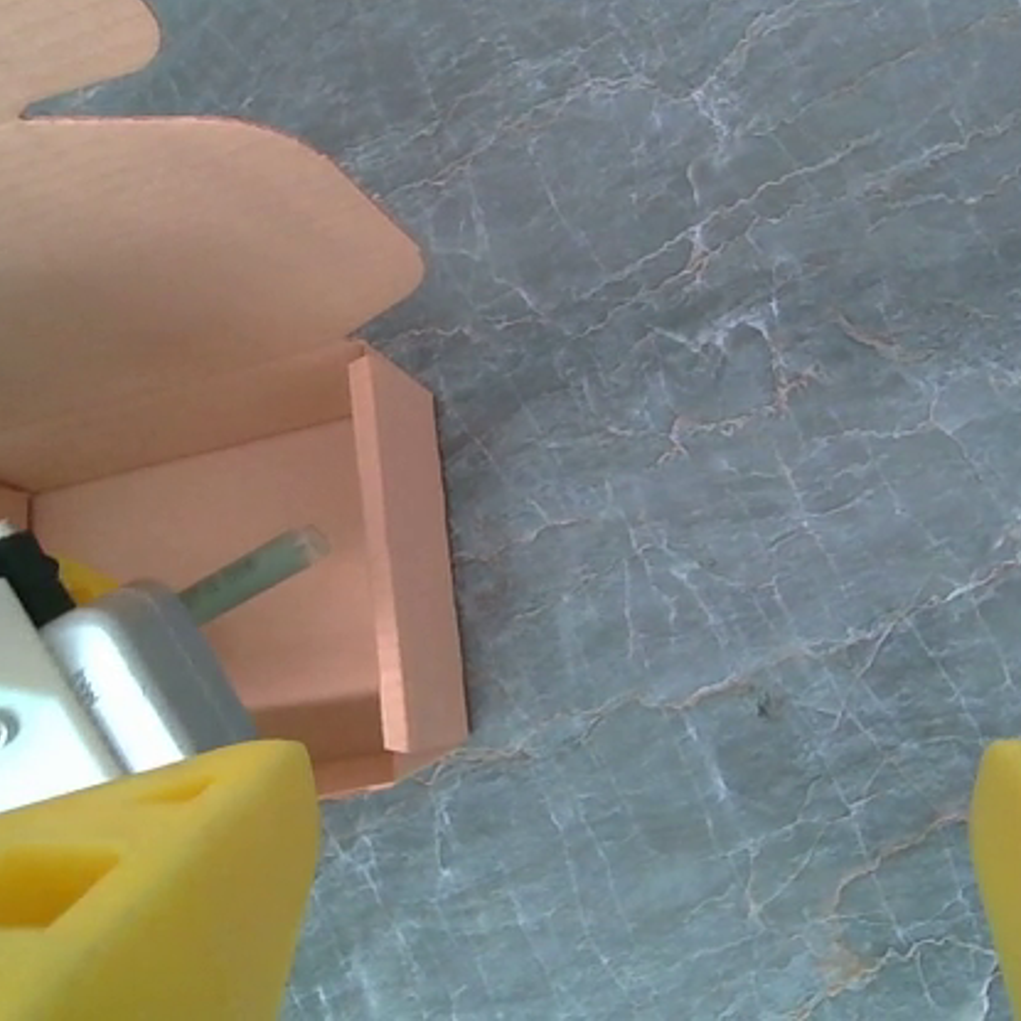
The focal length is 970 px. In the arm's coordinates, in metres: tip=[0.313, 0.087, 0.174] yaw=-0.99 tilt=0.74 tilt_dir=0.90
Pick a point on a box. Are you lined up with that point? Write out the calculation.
Box: at (102, 313)
Going straight down, the gripper lands at: (815, 707)
Error right in the picture: about -0.147 m
Error up in the picture: about 0.087 m
Picture right, in the arm's axes = (cos(yaw), sin(yaw)) = (cos(-0.99), sin(-0.99)) = (0.549, -0.836)
Picture up, in the arm's axes = (-sin(yaw), cos(yaw)) = (0.836, 0.549)
Move = error right * picture right + error up * picture up = -0.147 * (0.549, -0.836) + 0.087 * (0.836, 0.549) = (-0.008, 0.171) m
Goal = tip + move = (0.313, 0.087) + (-0.008, 0.171) = (0.305, 0.258) m
Distance to move = sqrt((-0.008)^2 + 0.171^2) = 0.171 m
Lined up (within 0.02 m)? 0.171 >= 0.02, so no
